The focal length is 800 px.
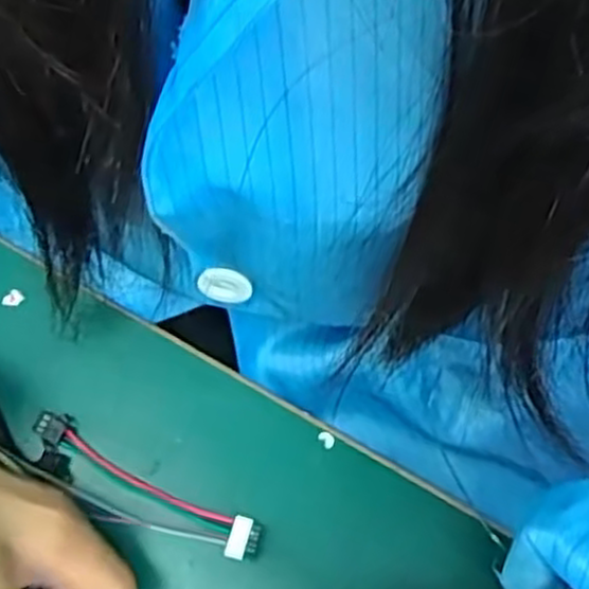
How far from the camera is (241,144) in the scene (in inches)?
7.51

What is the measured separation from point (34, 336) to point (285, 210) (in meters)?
0.147

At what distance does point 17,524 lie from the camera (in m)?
0.226

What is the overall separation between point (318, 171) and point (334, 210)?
0.014 metres

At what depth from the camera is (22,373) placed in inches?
11.86

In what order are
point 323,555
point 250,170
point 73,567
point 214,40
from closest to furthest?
1. point 214,40
2. point 250,170
3. point 73,567
4. point 323,555

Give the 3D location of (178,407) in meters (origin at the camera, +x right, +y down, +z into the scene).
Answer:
(-0.044, 0.042, 0.299)

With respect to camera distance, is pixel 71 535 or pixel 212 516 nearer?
pixel 71 535

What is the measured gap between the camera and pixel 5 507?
22.6 centimetres

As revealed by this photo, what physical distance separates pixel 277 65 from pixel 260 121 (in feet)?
0.048

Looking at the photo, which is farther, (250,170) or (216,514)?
(216,514)

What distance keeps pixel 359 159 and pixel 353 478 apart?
5.29 inches

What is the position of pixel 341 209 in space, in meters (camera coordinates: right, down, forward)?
(0.012, -0.022, 0.208)

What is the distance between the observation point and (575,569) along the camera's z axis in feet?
0.646

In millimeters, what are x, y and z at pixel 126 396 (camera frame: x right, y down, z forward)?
(-63, 38, 299)

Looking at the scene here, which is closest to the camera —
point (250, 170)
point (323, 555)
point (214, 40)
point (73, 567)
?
point (214, 40)

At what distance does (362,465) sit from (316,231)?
0.110 metres

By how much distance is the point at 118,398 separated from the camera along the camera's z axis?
11.76 inches

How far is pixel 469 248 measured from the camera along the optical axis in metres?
0.207

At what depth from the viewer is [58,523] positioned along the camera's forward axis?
0.772ft

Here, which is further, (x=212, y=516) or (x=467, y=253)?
(x=212, y=516)

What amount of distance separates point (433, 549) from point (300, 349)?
0.105m

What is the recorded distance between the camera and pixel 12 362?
11.95 inches
